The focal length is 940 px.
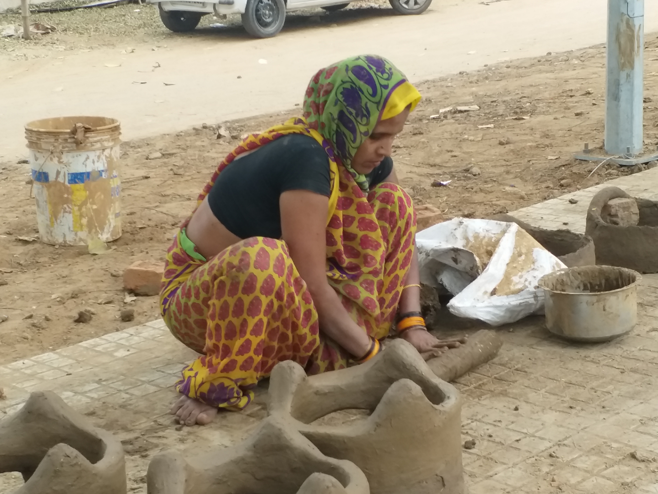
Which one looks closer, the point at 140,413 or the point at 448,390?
the point at 448,390

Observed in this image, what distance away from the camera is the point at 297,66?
1189 cm

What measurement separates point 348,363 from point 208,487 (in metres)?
1.02

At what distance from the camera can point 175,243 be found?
340 cm

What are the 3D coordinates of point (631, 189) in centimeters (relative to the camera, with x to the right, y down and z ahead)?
(178, -34, 549)

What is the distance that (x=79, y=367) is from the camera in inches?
146

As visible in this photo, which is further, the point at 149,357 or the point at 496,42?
the point at 496,42

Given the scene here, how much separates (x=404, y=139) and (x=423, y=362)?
5461 mm

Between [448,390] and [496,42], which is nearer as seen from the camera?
[448,390]

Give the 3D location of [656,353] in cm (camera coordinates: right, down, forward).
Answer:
(119, 39, 341)

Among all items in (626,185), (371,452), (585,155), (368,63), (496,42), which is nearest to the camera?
(371,452)

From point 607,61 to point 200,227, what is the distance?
4072 millimetres

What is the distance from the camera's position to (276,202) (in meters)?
3.10

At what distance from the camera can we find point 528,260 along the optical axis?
151 inches

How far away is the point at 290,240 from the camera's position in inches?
119

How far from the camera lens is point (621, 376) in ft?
10.7

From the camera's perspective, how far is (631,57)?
619 cm

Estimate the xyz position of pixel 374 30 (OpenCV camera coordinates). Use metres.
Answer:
(0.71, -3.38, 14.68)

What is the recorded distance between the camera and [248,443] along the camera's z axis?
241cm

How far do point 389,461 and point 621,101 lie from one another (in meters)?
4.53

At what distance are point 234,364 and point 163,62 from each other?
10.3 m

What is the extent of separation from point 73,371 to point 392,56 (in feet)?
30.5

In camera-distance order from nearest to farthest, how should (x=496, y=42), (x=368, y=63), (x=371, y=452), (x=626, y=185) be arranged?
(x=371, y=452) → (x=368, y=63) → (x=626, y=185) → (x=496, y=42)
